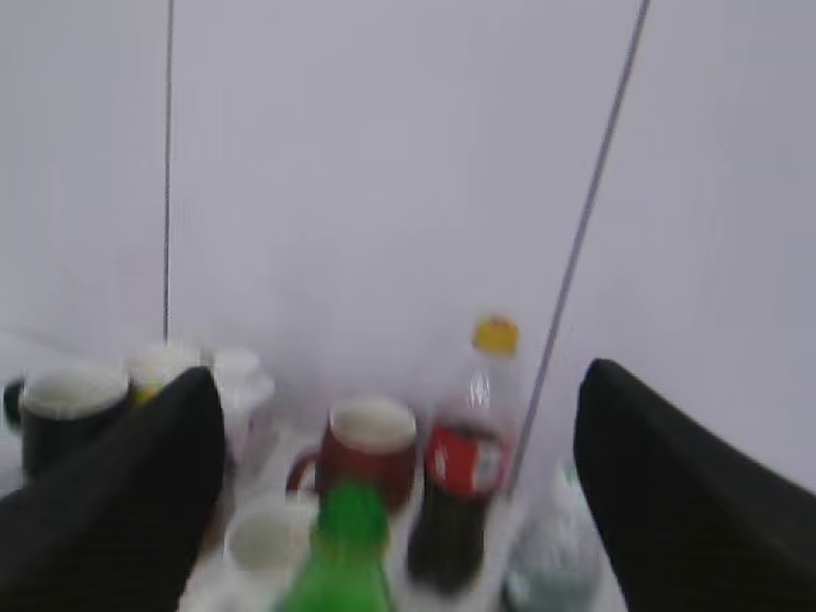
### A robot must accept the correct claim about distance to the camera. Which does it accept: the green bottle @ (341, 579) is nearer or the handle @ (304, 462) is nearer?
The green bottle is nearer

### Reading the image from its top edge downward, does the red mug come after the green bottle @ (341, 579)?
No

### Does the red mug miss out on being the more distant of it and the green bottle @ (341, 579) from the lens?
No

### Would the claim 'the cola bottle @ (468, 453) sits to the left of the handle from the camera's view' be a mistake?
Yes

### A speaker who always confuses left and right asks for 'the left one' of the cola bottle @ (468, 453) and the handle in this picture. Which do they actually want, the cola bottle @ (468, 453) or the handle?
The cola bottle

